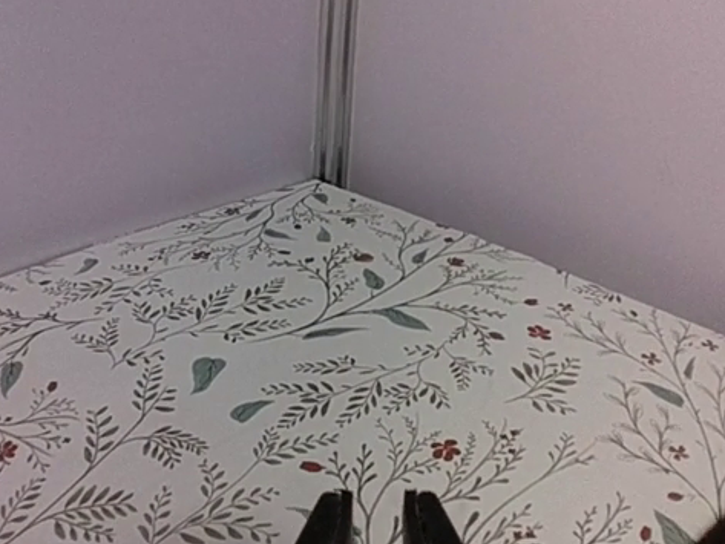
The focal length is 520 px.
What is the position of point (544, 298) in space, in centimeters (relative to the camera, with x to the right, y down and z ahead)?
(13.5, 2.0, 37.2)

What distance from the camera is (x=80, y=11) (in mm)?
341

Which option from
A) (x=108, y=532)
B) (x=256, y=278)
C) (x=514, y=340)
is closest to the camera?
(x=108, y=532)

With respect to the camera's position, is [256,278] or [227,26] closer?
[256,278]

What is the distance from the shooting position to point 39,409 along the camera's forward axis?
0.758ft

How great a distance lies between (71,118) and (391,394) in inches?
13.14

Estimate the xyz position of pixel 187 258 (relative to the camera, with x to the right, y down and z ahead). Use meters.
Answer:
(-0.135, -0.010, 0.389)

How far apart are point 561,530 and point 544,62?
0.383 metres

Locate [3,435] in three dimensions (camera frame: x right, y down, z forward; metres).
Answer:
(-0.179, 0.084, 0.211)

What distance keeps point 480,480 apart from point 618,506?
67mm

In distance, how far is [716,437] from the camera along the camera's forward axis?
0.782ft

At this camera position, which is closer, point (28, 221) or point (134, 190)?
point (28, 221)

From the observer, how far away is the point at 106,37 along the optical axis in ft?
1.206

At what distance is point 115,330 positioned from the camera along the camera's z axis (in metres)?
0.299

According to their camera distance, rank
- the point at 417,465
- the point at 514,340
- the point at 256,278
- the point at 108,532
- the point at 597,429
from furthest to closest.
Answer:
1. the point at 256,278
2. the point at 514,340
3. the point at 597,429
4. the point at 417,465
5. the point at 108,532

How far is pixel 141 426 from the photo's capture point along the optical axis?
0.233 m

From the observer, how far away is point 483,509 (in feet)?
0.676

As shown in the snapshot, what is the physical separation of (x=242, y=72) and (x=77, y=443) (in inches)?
15.45

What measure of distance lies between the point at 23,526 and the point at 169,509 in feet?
0.217

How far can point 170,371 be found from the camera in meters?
0.272

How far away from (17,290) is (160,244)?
0.124 metres

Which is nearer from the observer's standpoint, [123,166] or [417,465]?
[417,465]

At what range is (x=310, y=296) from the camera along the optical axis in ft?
1.159
